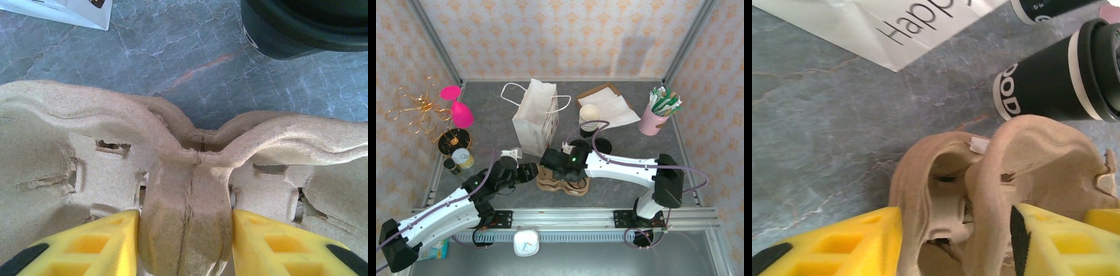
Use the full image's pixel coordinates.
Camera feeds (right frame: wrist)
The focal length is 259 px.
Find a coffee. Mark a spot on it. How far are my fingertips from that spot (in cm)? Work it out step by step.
Where the fingertips would meet: at (955, 217), depth ≈ 9.4 cm
Coffee: at (1073, 72), depth ≈ 20.0 cm
Forward = object depth - fingertip depth = 20.0 - 9.4 = 10.6 cm
Right of the fingertips ≈ 9.3 cm
Down from the fingertips ≈ -7.3 cm
Total distance = √(forward² + right² + down²) = √(10.6² + 9.3² + (-7.3)²) = 15.9 cm
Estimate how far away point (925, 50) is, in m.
0.173
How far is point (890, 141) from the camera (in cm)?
20.0
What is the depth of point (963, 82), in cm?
25.8
